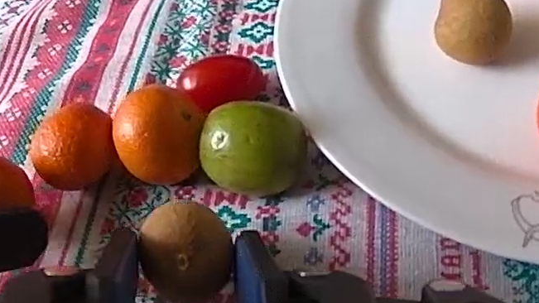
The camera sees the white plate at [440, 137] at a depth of 18.1 cm.
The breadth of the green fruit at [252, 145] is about 3.2 cm.
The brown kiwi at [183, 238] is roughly 2.4 cm across.
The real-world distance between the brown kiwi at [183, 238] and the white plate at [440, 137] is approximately 9.3 cm.
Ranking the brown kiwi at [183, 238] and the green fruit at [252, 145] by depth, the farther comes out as the green fruit.
